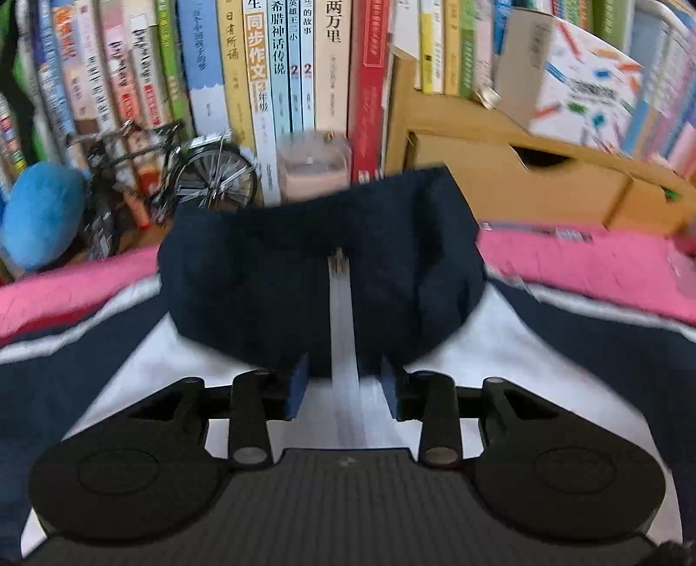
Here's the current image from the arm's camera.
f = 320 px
Estimate the distance between the camera and the collar at x=321, y=279. Give it in cm. Say it as you would aloud.
Seventeen centimetres
Would the white zip at x=343, y=348 be more than 10 centimetres from the camera in this shot? Return a boolean.
True
Work out how much farther the spot at x=356, y=250 lies from the camera than the spot at x=225, y=547 does. Give it in cm. Say it as you would aloud.
Fourteen centimetres
So how far away from us is the spot at x=95, y=286 in this picture in cm? Say it as you would aloud.
Seventeen centimetres
Is it the case that the spot at x=132, y=378 is closer to the camera than the spot at x=452, y=166? Return a boolean.
True
What's the depth of the spot at x=401, y=111 in this frame in cm? Say it as you would aloud.
Seventeen centimetres
